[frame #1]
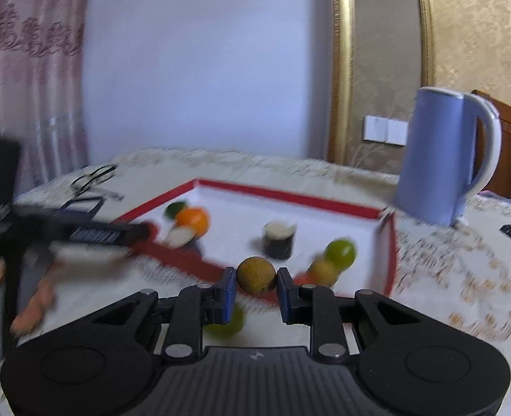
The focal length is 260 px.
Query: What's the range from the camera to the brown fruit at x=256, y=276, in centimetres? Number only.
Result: 12
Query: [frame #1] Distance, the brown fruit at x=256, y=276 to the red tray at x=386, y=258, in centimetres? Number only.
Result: 20
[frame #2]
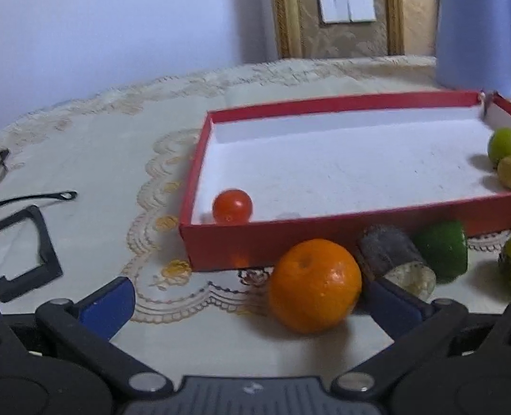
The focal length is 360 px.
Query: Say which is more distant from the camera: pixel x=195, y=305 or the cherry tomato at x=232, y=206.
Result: cherry tomato at x=232, y=206
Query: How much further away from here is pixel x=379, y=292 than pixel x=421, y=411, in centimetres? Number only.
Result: 7
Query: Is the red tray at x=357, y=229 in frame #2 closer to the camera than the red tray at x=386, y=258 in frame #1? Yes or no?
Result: yes
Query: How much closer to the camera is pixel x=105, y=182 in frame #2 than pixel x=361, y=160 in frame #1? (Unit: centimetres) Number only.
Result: 60
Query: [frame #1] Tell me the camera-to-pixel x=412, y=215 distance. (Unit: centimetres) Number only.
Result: 40
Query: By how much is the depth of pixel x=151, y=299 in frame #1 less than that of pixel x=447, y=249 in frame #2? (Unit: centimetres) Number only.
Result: 8
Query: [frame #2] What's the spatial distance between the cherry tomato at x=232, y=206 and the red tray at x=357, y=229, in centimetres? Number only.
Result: 8
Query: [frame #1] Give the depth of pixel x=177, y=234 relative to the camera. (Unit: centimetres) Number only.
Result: 27
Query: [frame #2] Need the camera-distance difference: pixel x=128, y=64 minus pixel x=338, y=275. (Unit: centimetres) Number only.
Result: 70
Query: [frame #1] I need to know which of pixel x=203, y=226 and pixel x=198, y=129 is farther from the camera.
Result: pixel x=198, y=129
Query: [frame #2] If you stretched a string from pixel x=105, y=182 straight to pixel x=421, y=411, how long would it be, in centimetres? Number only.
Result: 32
